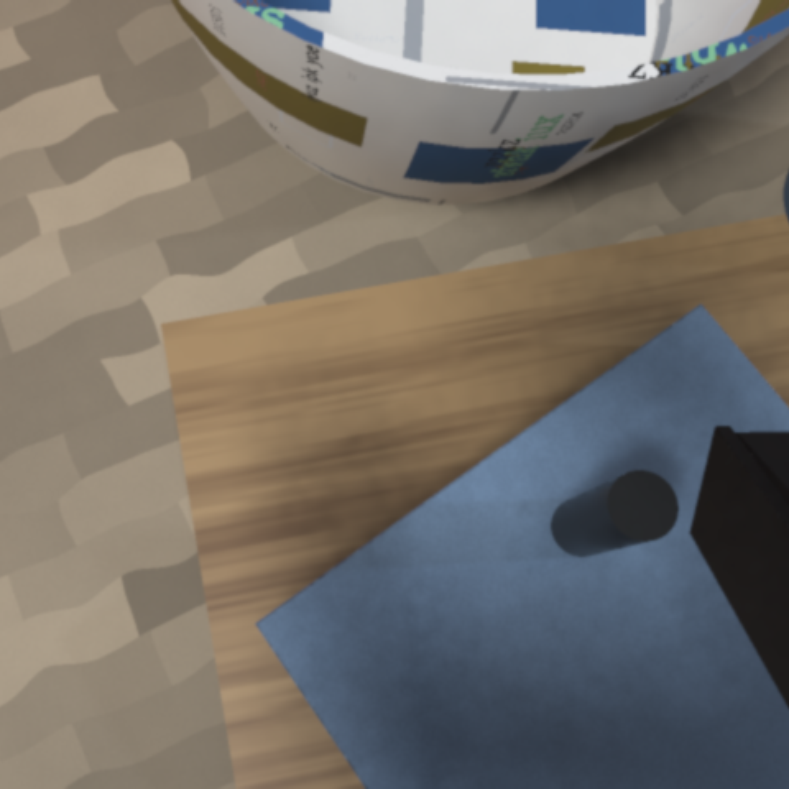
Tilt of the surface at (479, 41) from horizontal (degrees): 0
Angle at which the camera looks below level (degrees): 74
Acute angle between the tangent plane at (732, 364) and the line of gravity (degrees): 90
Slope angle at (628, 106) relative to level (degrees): 81
